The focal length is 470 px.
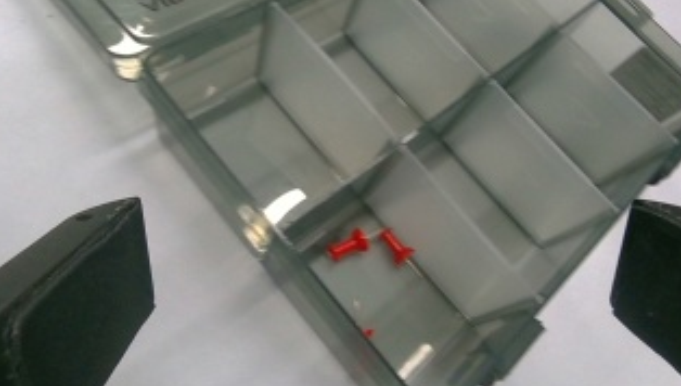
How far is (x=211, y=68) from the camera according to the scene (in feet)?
0.600

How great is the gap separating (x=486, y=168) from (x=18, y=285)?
171 mm

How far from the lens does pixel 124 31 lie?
0.535ft

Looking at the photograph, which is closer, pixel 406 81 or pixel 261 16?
pixel 261 16

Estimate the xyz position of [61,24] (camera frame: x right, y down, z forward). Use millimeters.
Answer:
(-106, -64, 179)

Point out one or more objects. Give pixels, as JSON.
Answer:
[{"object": "box", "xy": [339, 339]}]

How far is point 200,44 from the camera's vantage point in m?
0.147

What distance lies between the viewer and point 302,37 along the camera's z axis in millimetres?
155

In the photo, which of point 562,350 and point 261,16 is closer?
point 261,16

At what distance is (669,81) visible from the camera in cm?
21.5

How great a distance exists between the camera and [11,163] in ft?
0.504

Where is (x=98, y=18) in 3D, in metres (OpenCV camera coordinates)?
(-0.085, -0.061, 0.165)

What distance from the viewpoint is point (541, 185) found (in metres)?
0.179

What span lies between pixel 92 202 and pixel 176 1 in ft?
0.269

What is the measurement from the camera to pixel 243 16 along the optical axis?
153mm

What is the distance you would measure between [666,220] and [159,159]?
0.150 metres

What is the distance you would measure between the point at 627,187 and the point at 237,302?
0.151m
